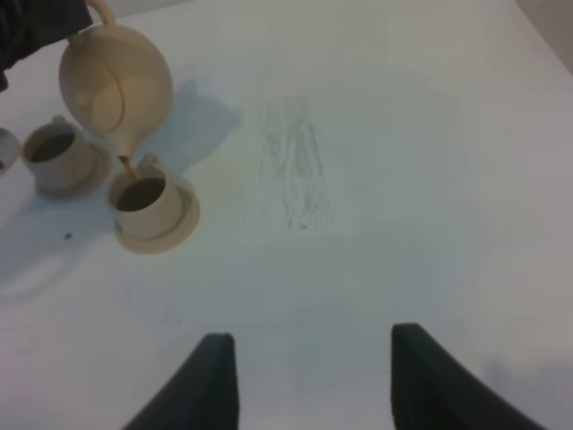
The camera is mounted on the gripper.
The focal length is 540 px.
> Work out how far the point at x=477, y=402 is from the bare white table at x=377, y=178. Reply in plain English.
About 0.413m, straight-line.
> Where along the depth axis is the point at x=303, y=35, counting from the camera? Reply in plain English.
Close to 0.644m.
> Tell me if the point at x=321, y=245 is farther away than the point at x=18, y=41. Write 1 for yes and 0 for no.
1
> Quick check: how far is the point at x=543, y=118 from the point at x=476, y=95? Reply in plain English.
Roughly 0.067m in a straight line.
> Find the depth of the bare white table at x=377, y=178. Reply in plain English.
Depth: 0.488m.
